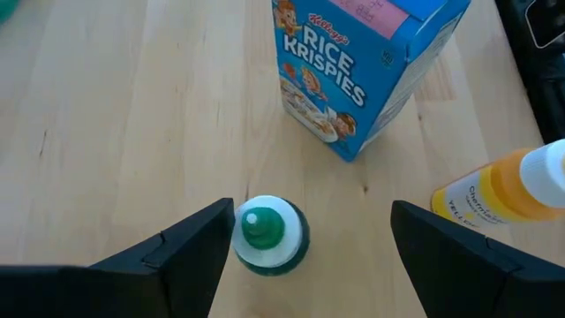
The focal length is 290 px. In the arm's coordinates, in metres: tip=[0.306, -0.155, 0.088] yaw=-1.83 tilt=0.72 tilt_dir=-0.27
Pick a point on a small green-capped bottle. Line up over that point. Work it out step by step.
Small green-capped bottle: pixel (267, 234)
Where the gripper would land: (298, 239)
Error right in the image: about -0.016 m
Error up in the image: about -0.009 m
Image right, in the arm's axes = (cos(yaw), sin(yaw)) = (cos(-1.83), sin(-1.83)) = (-0.256, -0.967)
Image up, in the arm's axes = (-sin(yaw), cos(yaw)) = (0.967, -0.256)
Move = error right * image right + error up * image up = -0.016 * (-0.256, -0.967) + (-0.009) * (0.967, -0.256) = (-0.005, 0.018) m
Target = tip + move = (0.306, -0.155) + (-0.005, 0.018) = (0.301, -0.137) m
Distance to move = sqrt((-0.005)^2 + 0.018^2) = 0.019 m
Lined up to begin with (within 0.02 m)? 0.019 < 0.02, so yes
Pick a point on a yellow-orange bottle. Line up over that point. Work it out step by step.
Yellow-orange bottle: pixel (503, 191)
Where the gripper would land: (298, 239)
Error right in the image: about 0.096 m
Error up in the image: about 0.014 m
Image right, in the arm's axes = (cos(yaw), sin(yaw)) = (cos(-1.83), sin(-1.83)) = (-0.256, -0.967)
Image up, in the arm's axes = (-sin(yaw), cos(yaw)) = (0.967, -0.256)
Move = error right * image right + error up * image up = 0.096 * (-0.256, -0.967) + 0.014 * (0.967, -0.256) = (-0.011, -0.096) m
Target = tip + move = (0.306, -0.155) + (-0.011, -0.096) = (0.295, -0.251) m
Distance to move = sqrt((-0.011)^2 + (-0.096)^2) = 0.097 m
Lined up to begin with (within 0.02 m)? 0.097 >= 0.02, so no
